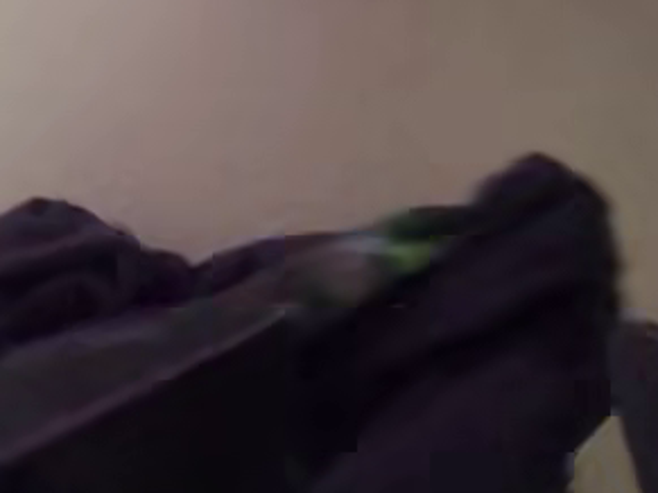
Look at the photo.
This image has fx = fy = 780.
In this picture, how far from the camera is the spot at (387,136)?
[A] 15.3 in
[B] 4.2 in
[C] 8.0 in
A

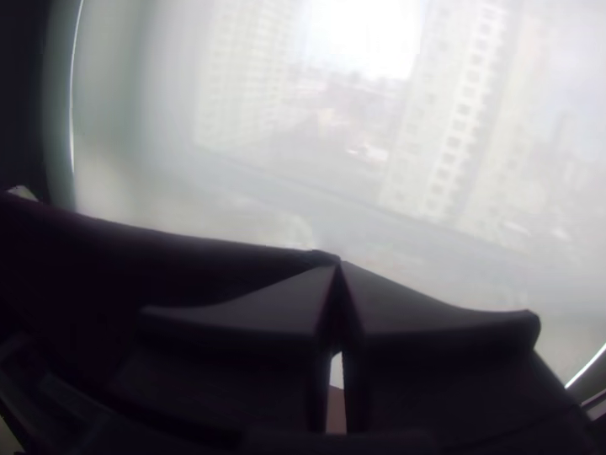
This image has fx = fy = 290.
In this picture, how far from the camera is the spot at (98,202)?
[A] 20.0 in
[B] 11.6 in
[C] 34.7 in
C

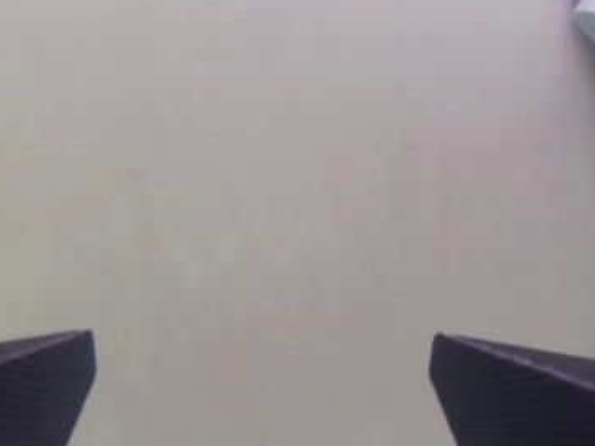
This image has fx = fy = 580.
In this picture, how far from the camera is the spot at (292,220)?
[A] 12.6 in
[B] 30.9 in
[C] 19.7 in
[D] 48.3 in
A

